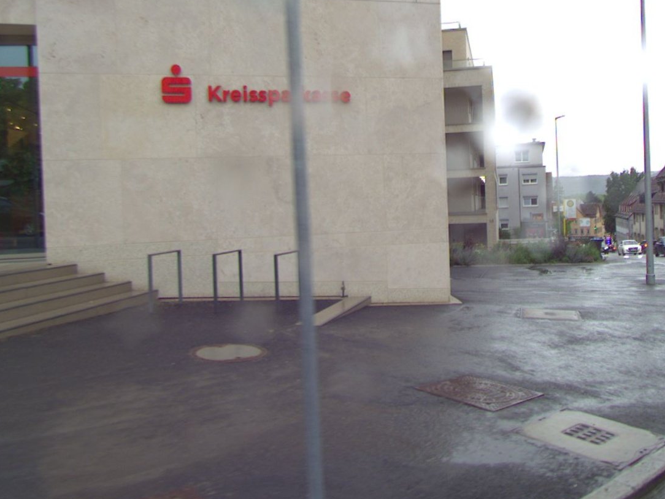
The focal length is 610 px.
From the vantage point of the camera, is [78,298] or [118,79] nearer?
[78,298]

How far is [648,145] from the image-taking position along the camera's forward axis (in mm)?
14791

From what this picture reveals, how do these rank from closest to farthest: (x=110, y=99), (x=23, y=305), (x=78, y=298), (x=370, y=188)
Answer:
(x=23, y=305) < (x=78, y=298) < (x=110, y=99) < (x=370, y=188)

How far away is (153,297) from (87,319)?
66.9 inches

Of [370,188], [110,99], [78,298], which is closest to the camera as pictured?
[78,298]

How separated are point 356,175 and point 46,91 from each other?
4829 millimetres

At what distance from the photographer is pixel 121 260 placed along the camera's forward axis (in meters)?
9.71

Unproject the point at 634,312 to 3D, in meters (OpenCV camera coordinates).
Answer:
(4.77, 0.97, 9.29)

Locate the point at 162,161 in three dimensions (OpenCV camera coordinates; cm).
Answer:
(-263, -133, 971)

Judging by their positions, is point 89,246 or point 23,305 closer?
point 23,305

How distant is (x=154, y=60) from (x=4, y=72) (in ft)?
7.95

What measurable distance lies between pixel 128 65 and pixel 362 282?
4927 mm

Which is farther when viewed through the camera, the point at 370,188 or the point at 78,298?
the point at 370,188

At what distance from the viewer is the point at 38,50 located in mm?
9224

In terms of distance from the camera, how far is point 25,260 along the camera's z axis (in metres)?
9.94

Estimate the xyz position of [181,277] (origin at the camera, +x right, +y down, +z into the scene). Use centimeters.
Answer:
(-223, 39, 940)

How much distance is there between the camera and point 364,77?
33.0ft

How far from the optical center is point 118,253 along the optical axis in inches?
374

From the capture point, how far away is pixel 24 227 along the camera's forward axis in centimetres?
1015

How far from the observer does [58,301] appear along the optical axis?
8219mm

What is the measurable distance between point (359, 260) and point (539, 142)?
69948 mm

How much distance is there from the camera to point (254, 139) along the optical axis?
9.90m

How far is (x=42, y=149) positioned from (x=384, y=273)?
5.51 metres
